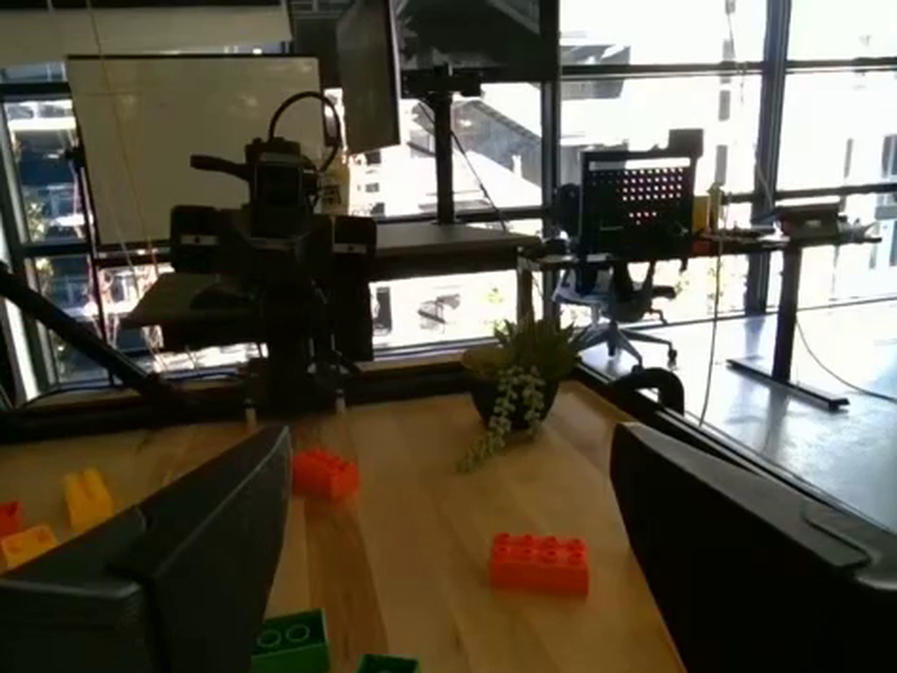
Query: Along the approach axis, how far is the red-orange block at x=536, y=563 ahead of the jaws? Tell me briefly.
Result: It's 229 millimetres.
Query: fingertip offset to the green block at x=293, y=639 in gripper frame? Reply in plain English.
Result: Roughly 71 millimetres to the left, 220 millimetres down and 167 millimetres forward.
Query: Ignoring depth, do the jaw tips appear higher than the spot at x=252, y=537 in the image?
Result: Yes.
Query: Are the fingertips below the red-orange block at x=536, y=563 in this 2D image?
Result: No.
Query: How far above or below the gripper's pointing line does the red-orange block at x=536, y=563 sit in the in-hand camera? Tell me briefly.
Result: Around 219 millimetres down, I think.
